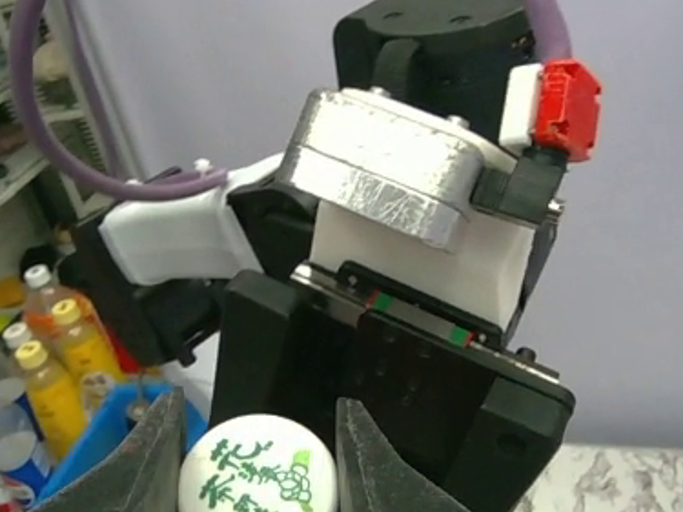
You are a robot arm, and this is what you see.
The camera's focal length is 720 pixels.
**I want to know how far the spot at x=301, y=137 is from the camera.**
Approximately 16.2 cm

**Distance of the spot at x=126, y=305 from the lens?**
Approximately 50.3 cm

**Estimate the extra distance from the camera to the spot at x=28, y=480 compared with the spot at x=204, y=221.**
Approximately 35.5 cm

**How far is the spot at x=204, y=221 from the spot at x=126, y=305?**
Approximately 15.2 cm

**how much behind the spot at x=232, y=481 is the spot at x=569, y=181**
Approximately 54.4 cm

